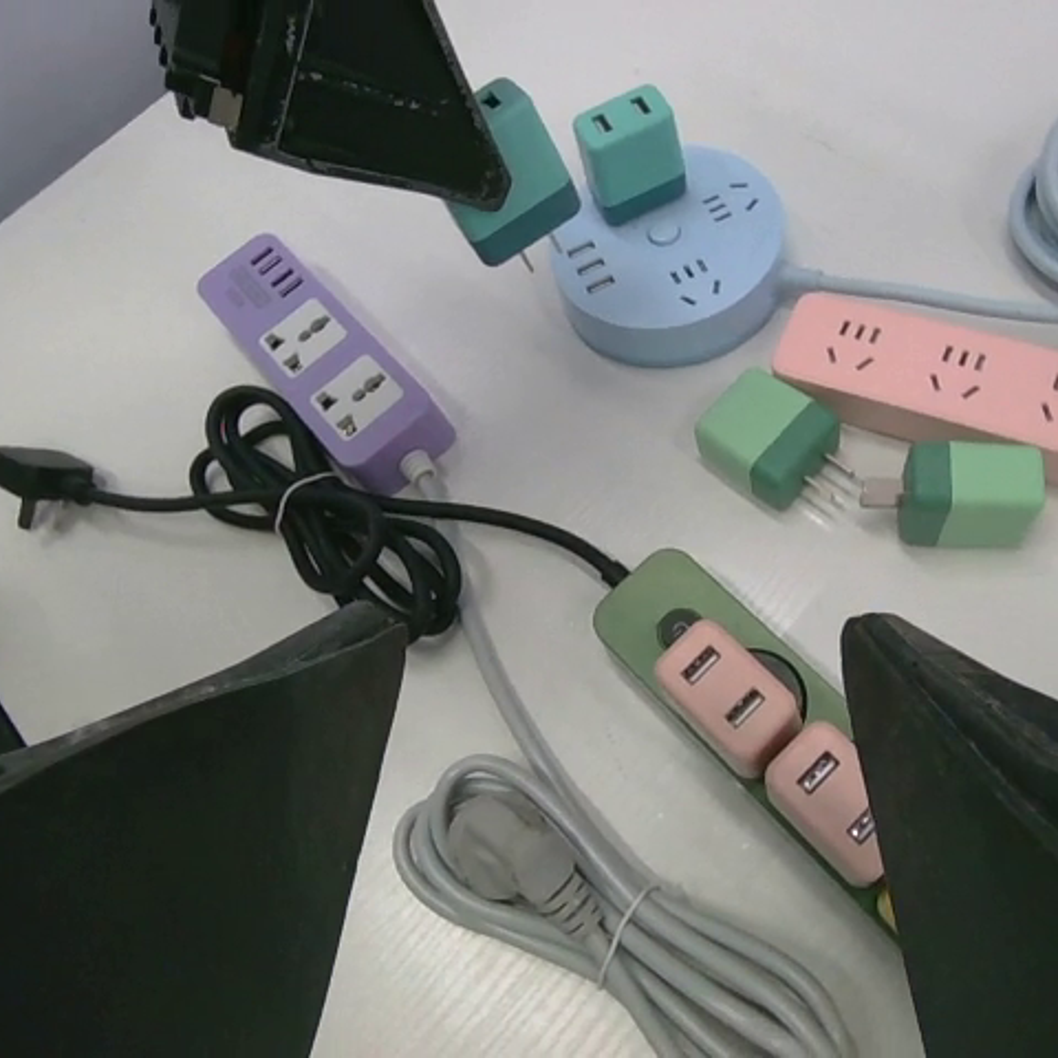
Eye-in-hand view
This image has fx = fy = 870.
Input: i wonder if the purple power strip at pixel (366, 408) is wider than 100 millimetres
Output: No.
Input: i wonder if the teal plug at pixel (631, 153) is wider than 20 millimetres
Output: Yes.
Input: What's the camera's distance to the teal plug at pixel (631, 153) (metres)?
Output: 0.363 metres.
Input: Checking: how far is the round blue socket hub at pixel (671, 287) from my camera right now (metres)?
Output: 0.376 metres.
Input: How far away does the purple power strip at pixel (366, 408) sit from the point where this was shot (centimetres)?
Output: 37.7 centimetres.
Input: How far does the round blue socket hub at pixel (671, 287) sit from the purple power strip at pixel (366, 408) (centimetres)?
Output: 14.2 centimetres.
